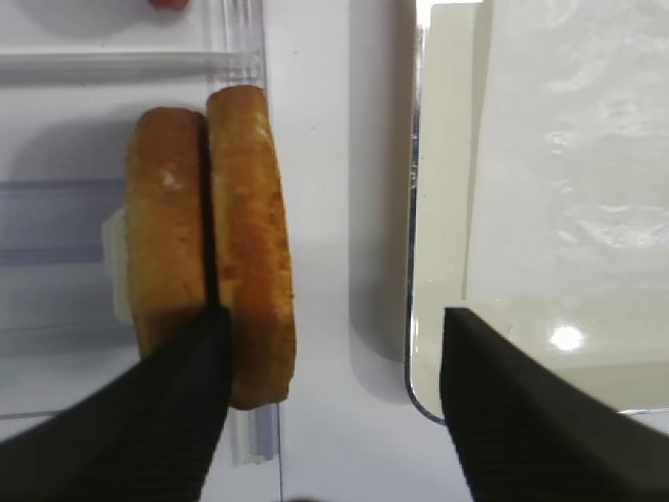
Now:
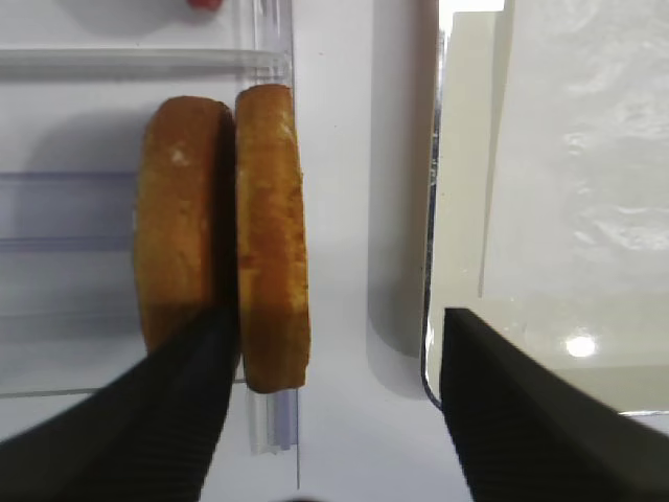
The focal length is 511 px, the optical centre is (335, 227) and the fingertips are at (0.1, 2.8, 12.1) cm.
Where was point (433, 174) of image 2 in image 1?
[413, 176]
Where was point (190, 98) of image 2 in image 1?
[167, 109]
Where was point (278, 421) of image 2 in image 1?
[260, 431]
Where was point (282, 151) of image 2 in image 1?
[259, 154]
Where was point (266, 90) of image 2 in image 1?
[239, 92]
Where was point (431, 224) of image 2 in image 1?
[412, 228]
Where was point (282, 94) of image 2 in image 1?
[256, 96]
